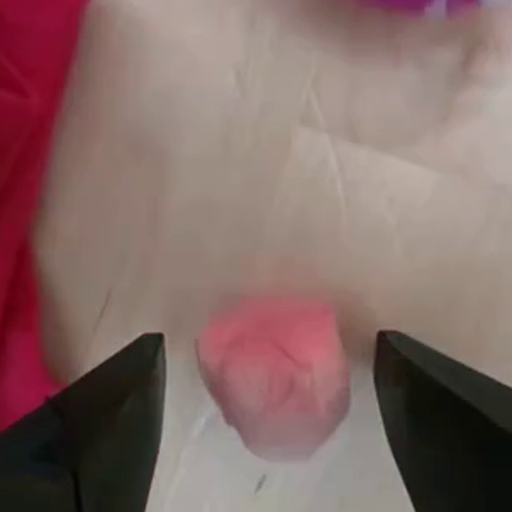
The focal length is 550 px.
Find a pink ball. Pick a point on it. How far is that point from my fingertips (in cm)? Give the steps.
Where the fingertips would meet: at (269, 353), depth ≈ 10.9 cm
Pink ball: at (272, 358), depth ≈ 9.3 cm
Ahead = object depth - fingertip depth = 9.3 - 10.9 = -1.6 cm
Right of the fingertips ≈ -0.1 cm
Down from the fingertips ≈ -0.2 cm
Distance = √(ahead² + right² + down²) = √((-1.6)² + (-0.1)² + (-0.2)²) = 1.6 cm
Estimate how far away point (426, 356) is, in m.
0.09
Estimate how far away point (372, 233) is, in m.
0.11
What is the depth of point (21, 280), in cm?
11.4
